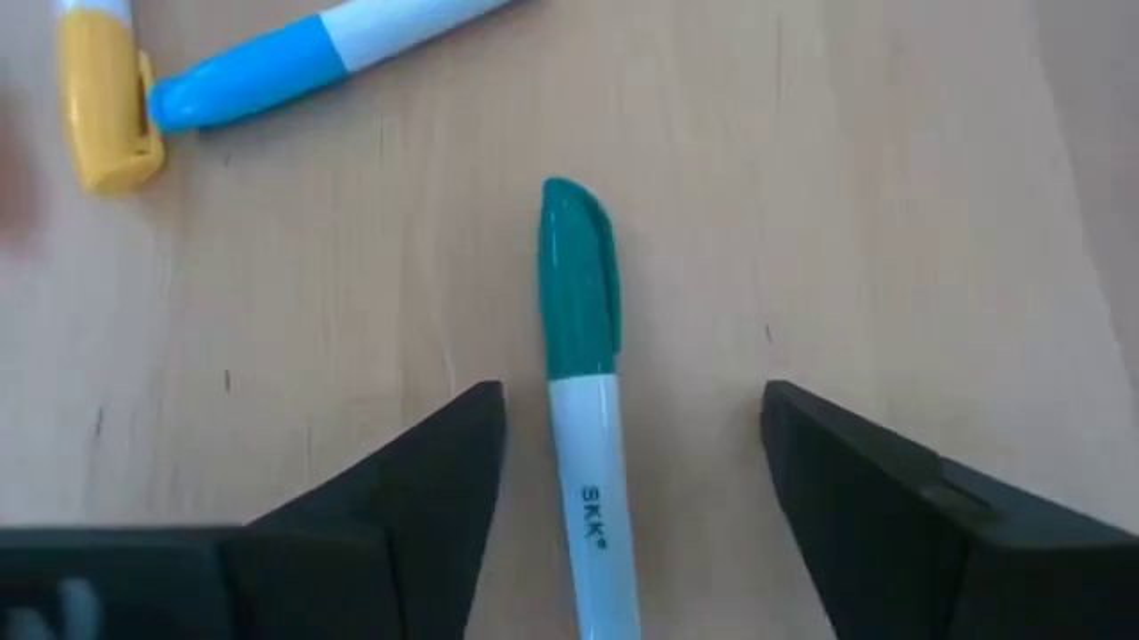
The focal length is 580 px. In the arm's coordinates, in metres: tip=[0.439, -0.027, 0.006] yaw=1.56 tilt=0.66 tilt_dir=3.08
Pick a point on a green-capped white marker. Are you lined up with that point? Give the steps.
Green-capped white marker: pixel (582, 356)
Going straight down, the gripper lands at: (623, 417)
Offset right in the image ~ -0.008 m
Offset up in the image ~ 0.009 m
Image right, in the arm's axes = (cos(yaw), sin(yaw)) = (cos(1.56), sin(1.56)) = (0.011, 1.000)
Image up, in the arm's axes = (-sin(yaw), cos(yaw)) = (-1.000, 0.011)
Move = offset right * image right + offset up * image up = -0.008 * (0.011, 1.000) + 0.009 * (-1.000, 0.011) = (-0.009, -0.008) m
New position = tip + move = (0.439, -0.027) + (-0.009, -0.008) = (0.430, -0.035) m
Length of the move = sqrt((-0.009)**2 + (-0.008)**2) = 0.012 m
Lined up (within 0.02 m)? 0.012 < 0.02, so yes
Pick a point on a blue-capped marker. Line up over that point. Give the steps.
Blue-capped marker: pixel (305, 64)
Going straight down, the gripper lands at: (623, 417)
Offset right in the image ~ -0.062 m
Offset up in the image ~ 0.065 m
Image right, in the arm's axes = (cos(yaw), sin(yaw)) = (cos(1.56), sin(1.56)) = (0.011, 1.000)
Image up, in the arm's axes = (-sin(yaw), cos(yaw)) = (-1.000, 0.011)
Move = offset right * image right + offset up * image up = -0.062 * (0.011, 1.000) + 0.065 * (-1.000, 0.011) = (-0.066, -0.061) m
New position = tip + move = (0.439, -0.027) + (-0.066, -0.061) = (0.373, -0.088) m
Length of the move = sqrt((-0.066)**2 + (-0.061)**2) = 0.090 m
Lined up before moving (within 0.02 m)? 0.090 >= 0.02, so no
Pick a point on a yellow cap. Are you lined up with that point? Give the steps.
Yellow cap: pixel (98, 98)
Going straight down, the gripper lands at: (623, 417)
Offset right in the image ~ -0.101 m
Offset up in the image ~ 0.057 m
Image right, in the arm's axes = (cos(yaw), sin(yaw)) = (cos(1.56), sin(1.56)) = (0.011, 1.000)
Image up, in the arm's axes = (-sin(yaw), cos(yaw)) = (-1.000, 0.011)
Move = offset right * image right + offset up * image up = -0.101 * (0.011, 1.000) + 0.057 * (-1.000, 0.011) = (-0.058, -0.100) m
New position = tip + move = (0.439, -0.027) + (-0.058, -0.100) = (0.381, -0.127) m
Length of the move = sqrt((-0.058)**2 + (-0.100)**2) = 0.116 m
Lined up (within 0.02 m)? 0.116 >= 0.02, so no
